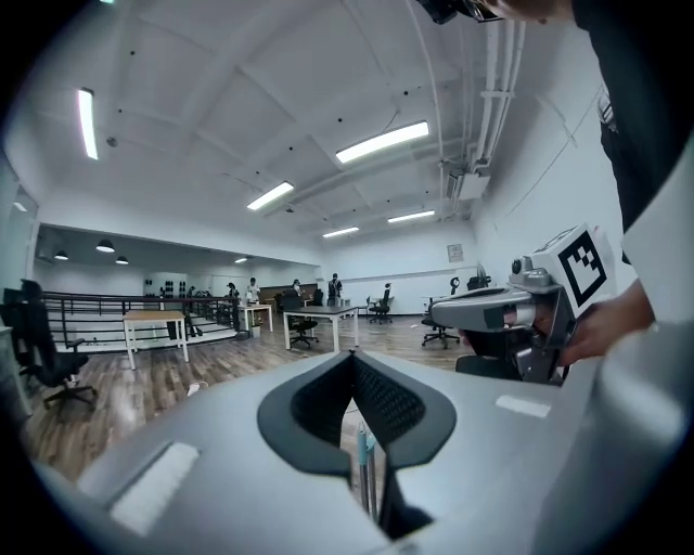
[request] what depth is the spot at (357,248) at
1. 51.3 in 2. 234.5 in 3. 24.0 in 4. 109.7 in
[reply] 2.
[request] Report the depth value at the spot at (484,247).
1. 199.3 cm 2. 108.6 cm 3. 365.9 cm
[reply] 3.
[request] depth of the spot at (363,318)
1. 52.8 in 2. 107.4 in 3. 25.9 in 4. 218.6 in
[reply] 4.
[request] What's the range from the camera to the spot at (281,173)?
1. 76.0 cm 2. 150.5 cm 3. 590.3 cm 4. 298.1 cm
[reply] 4.
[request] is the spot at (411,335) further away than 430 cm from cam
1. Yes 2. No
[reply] 2.
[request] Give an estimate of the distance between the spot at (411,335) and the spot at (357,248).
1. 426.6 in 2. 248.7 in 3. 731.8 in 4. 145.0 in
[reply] 4.
